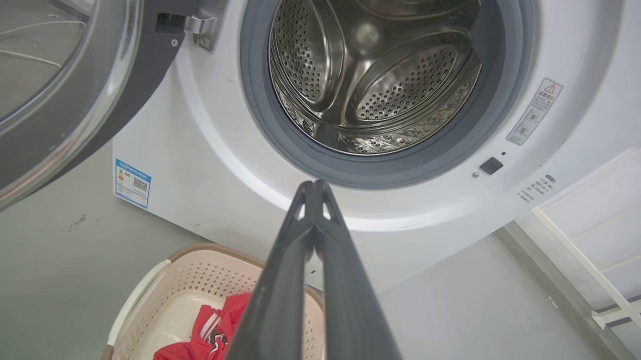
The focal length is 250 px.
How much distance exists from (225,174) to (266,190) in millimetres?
72

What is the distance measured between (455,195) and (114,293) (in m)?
0.59

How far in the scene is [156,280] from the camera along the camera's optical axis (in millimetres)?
346

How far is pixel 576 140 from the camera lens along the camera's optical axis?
286 mm

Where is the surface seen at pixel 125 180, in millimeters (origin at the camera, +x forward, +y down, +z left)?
(461, 11, 364)

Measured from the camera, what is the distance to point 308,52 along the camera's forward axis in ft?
2.15

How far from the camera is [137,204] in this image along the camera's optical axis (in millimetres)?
507

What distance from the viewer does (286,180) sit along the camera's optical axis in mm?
424

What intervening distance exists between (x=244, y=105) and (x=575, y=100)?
40.9 centimetres

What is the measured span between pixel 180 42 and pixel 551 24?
386mm

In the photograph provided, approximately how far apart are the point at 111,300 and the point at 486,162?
63.6 centimetres

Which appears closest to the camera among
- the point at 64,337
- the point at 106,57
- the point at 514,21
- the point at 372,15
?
the point at 106,57

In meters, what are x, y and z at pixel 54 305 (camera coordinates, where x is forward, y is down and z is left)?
(0.369, 0.209, 0.417)

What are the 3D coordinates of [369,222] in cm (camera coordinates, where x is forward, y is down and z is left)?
(44.2, 8.7, -9.1)

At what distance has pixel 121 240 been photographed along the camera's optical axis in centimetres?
48.0

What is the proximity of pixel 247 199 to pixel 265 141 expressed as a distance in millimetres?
119

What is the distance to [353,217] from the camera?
447 mm

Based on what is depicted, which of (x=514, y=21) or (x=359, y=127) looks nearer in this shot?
(x=514, y=21)

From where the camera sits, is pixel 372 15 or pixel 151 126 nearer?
pixel 151 126

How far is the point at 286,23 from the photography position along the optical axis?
62.3cm

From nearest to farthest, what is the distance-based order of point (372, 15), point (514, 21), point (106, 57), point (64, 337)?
1. point (106, 57)
2. point (514, 21)
3. point (64, 337)
4. point (372, 15)

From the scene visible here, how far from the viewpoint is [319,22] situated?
0.61 meters

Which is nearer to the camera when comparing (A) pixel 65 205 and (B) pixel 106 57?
(B) pixel 106 57
